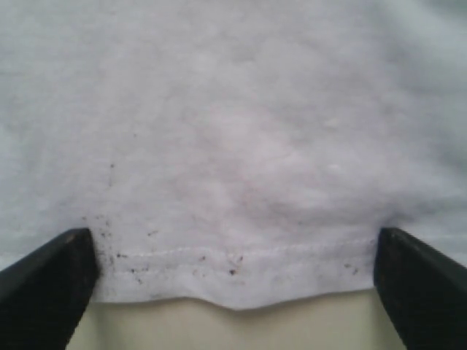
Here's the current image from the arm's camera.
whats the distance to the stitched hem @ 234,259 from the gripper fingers 5 millimeters in a straight line.
